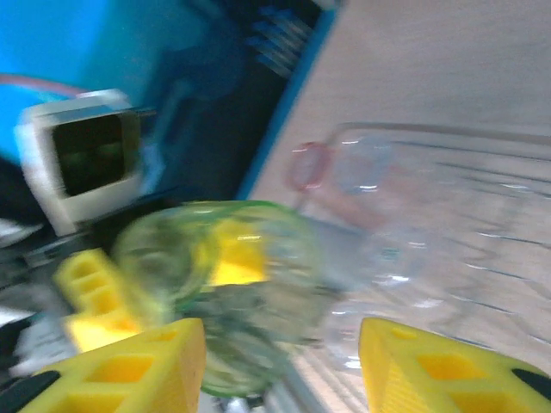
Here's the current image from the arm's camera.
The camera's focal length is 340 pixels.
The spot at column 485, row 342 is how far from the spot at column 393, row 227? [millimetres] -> Looks like 174 mm.
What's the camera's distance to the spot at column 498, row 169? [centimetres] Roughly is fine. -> Roughly 37 cm from the viewpoint.
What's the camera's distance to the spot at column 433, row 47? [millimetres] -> I'd say 504 mm.
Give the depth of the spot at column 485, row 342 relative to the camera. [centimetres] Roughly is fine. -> 33 cm from the camera.
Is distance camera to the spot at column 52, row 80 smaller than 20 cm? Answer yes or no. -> No
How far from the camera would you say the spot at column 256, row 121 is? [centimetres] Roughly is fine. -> Looks like 83 cm.
